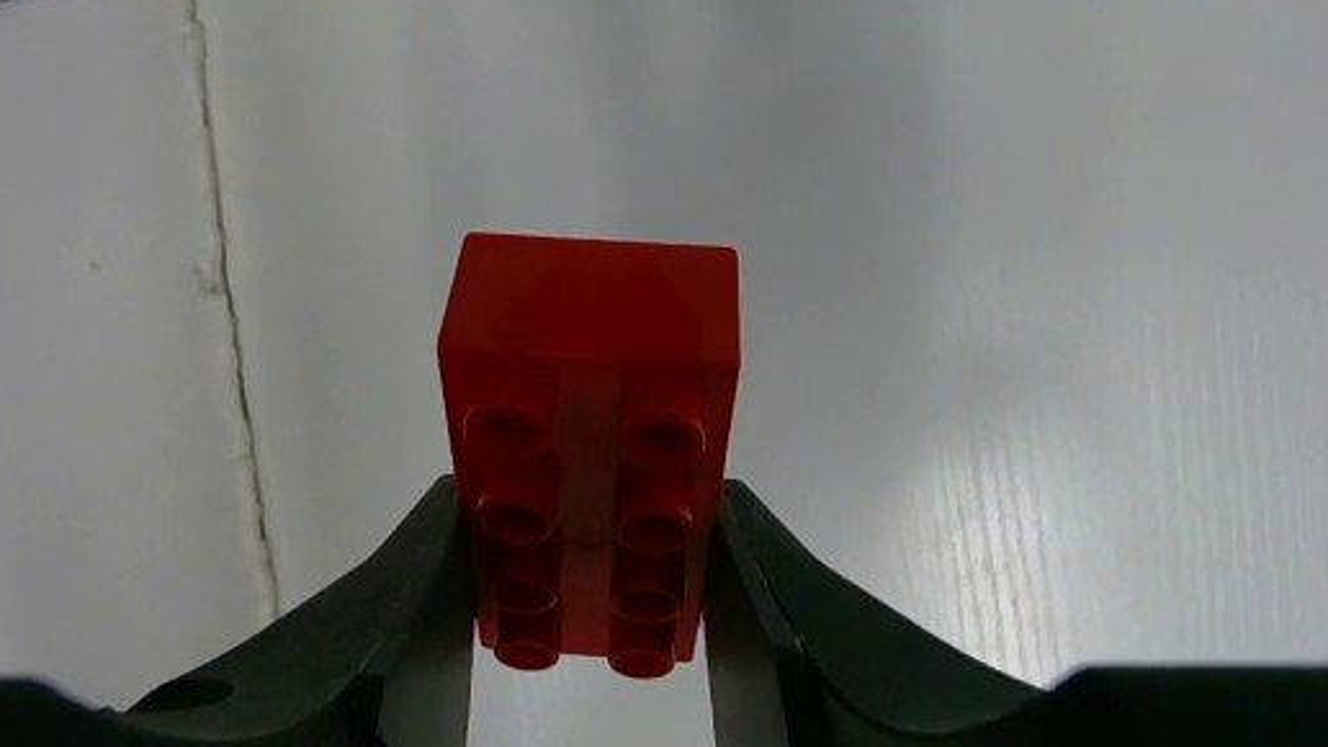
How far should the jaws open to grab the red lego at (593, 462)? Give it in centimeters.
3.1 cm
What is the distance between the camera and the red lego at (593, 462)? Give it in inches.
4.5 in
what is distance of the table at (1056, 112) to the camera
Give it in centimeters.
30.4 cm
